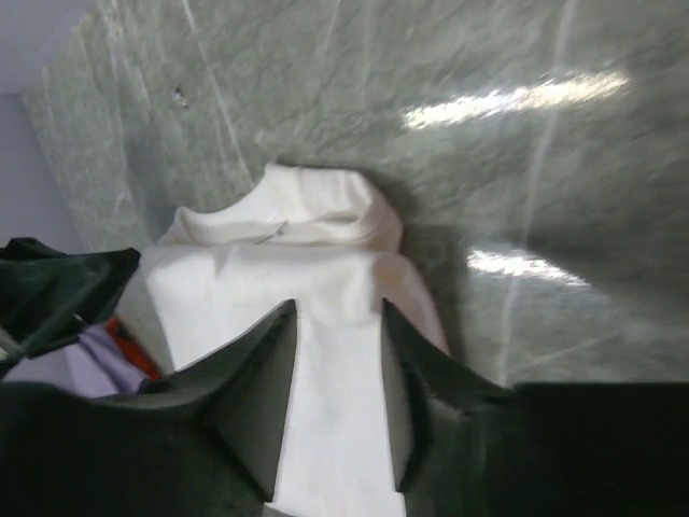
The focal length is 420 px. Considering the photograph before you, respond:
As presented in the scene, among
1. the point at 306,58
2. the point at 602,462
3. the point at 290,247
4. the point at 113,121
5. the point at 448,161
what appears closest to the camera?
the point at 602,462

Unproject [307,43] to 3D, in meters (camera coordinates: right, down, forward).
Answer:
(-0.020, -0.095, 0.188)

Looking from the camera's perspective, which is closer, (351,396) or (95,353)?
(351,396)

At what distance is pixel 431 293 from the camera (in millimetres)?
192

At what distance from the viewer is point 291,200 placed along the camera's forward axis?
22.9 centimetres

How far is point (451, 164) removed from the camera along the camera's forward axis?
160mm

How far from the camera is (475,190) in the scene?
157mm

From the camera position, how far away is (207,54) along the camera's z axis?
24.5 cm

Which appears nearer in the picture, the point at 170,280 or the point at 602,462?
the point at 602,462

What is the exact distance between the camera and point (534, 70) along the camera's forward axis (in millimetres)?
129

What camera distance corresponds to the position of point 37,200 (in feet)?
2.20

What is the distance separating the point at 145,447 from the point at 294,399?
8.32 inches

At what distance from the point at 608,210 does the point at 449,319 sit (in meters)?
0.08

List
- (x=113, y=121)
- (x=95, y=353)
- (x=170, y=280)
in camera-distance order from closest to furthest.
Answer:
(x=170, y=280)
(x=113, y=121)
(x=95, y=353)

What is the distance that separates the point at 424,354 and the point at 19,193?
2.582 feet

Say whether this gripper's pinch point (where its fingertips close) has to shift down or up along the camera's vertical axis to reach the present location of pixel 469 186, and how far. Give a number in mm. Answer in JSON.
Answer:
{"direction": "up", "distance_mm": 45}

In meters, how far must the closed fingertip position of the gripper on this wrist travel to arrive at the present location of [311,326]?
0.07

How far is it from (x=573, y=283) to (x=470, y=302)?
43mm

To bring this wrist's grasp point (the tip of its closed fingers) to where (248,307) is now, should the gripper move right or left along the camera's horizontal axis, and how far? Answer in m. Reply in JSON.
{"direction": "left", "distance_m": 0.054}

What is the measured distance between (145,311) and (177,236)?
0.24 metres

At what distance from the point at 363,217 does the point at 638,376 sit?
117mm

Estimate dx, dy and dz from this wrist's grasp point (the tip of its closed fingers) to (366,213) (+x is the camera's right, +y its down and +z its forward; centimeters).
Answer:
(1.1, -3.7, 3.6)

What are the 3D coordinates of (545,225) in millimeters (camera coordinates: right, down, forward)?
(66, -10, 144)

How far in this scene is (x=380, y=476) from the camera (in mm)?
228

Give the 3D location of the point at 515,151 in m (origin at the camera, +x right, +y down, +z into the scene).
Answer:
(0.055, -0.035, 0.142)

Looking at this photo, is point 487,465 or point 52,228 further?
point 52,228

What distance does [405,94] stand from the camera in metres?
0.16
